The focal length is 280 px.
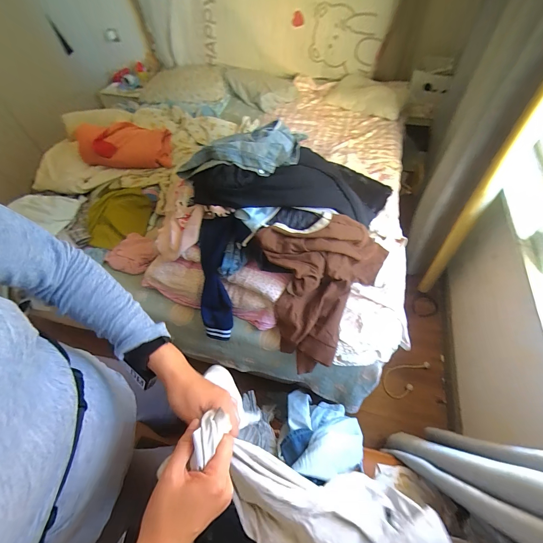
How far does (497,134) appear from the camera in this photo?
39.74 inches

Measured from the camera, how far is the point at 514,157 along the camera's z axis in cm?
95.9

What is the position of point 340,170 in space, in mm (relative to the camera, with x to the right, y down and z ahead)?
(325, -471, 1301)

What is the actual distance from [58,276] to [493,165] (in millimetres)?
1334

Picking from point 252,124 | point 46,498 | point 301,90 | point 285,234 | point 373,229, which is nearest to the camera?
point 46,498

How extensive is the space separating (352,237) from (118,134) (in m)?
1.28

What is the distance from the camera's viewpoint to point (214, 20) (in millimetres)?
2137

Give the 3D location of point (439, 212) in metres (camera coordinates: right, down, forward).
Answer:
(0.784, -0.277, 1.298)

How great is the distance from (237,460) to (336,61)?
240.4 centimetres

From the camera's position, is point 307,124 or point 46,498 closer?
point 46,498

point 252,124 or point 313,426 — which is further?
point 252,124

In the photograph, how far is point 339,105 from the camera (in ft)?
5.70

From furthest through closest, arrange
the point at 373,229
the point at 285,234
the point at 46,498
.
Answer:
the point at 373,229 → the point at 285,234 → the point at 46,498

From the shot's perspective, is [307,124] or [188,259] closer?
[188,259]

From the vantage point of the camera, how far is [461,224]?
1.22m

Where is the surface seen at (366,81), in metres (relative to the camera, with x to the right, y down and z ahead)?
(0.668, -1.327, 1.942)

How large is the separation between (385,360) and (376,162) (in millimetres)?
1048

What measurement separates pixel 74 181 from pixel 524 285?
1.98 m

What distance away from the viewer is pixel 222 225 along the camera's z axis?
0.86m

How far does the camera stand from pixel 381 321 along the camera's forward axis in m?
0.91

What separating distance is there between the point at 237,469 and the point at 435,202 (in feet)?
4.70

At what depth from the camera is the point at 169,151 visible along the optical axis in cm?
129.2

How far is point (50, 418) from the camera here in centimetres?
29.0
